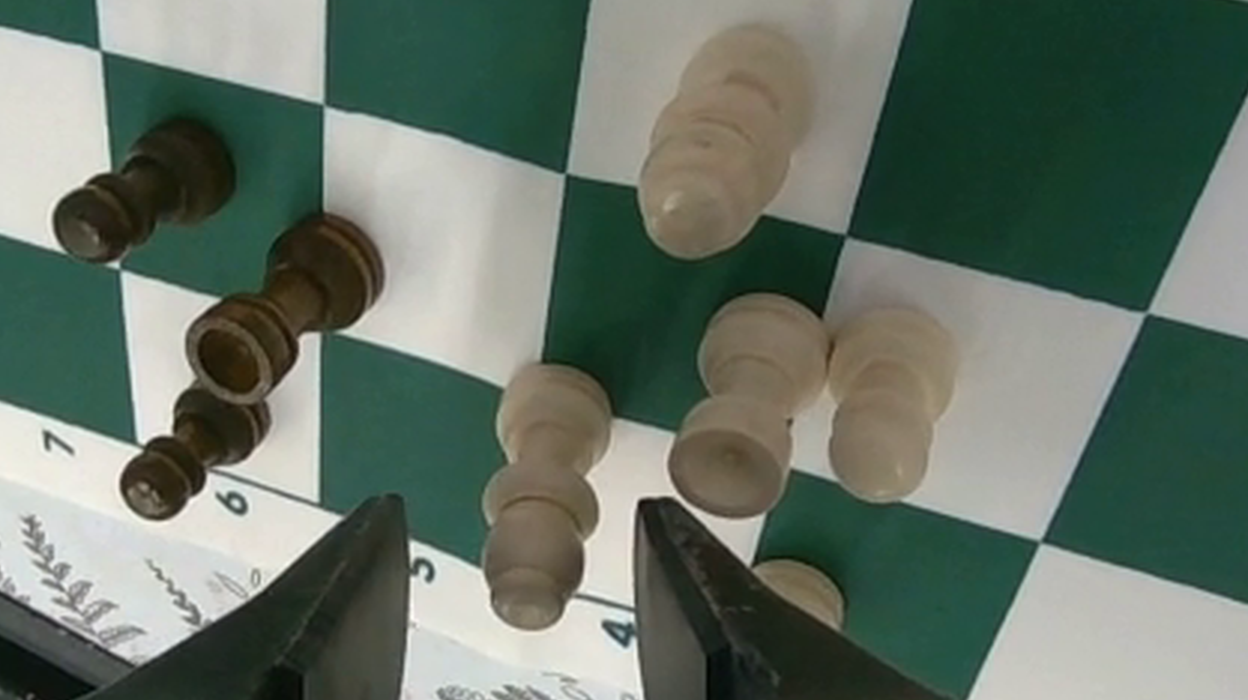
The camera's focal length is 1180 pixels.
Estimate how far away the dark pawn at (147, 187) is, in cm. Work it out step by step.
True size: about 2.8 cm
Edge pixels: (55, 234), (226, 149)
Apparent size = sqrt((226 - 55)^2 + (234 - 149)^2) = 191 px
Depth = focal length * true size / apparent size = 1180 * 2.8 / 191 = 17.3 cm
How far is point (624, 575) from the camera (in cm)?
19.0
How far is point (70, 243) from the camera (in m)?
0.16
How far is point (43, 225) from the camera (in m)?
0.19
